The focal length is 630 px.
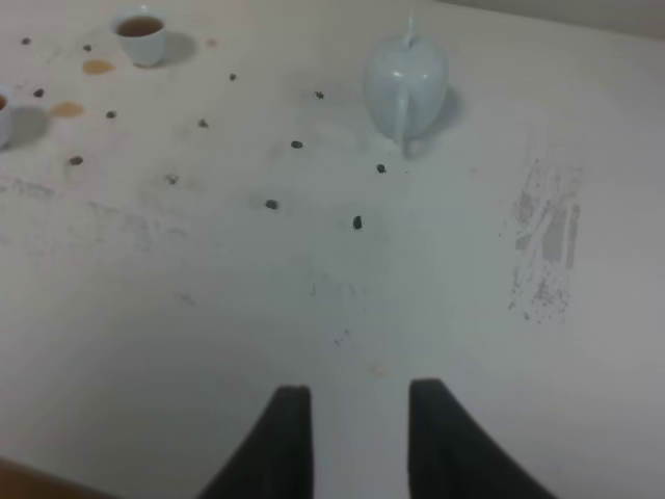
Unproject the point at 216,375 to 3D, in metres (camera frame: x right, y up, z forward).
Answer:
(-0.075, -0.079, 0.401)

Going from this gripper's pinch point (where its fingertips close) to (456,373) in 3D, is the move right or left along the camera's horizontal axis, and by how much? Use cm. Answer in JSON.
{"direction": "right", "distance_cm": 7.6}

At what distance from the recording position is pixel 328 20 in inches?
25.54

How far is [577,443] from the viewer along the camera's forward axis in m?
0.109

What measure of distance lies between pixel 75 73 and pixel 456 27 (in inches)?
14.66

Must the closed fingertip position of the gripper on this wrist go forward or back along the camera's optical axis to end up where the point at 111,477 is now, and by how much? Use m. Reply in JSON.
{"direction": "back", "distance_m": 0.025}

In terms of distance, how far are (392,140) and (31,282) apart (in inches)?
11.83

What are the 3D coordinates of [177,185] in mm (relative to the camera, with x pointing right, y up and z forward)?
(-124, 51, 501)

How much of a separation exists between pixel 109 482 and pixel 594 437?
0.249 feet

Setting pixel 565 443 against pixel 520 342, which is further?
pixel 520 342

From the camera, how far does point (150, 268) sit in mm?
451

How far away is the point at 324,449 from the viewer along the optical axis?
374 mm

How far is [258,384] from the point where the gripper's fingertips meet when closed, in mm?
288

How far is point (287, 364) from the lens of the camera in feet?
1.337

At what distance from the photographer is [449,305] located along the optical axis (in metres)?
0.439

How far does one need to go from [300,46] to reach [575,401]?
562 mm

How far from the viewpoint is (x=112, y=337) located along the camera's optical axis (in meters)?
0.416

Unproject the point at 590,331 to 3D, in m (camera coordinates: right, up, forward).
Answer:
(0.172, -0.054, 0.429)

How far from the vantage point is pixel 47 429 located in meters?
0.376

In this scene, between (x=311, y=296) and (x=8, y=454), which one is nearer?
(x=8, y=454)

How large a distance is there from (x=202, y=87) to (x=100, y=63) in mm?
102

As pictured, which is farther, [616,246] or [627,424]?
[616,246]

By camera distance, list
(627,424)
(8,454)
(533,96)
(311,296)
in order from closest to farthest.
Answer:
1. (627,424)
2. (8,454)
3. (311,296)
4. (533,96)

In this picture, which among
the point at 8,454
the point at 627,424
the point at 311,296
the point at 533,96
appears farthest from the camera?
the point at 533,96

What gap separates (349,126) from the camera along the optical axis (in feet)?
1.812

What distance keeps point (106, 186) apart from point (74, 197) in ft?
0.081

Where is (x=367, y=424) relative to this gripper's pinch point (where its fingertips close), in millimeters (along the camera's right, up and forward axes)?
(17, -75, 264)
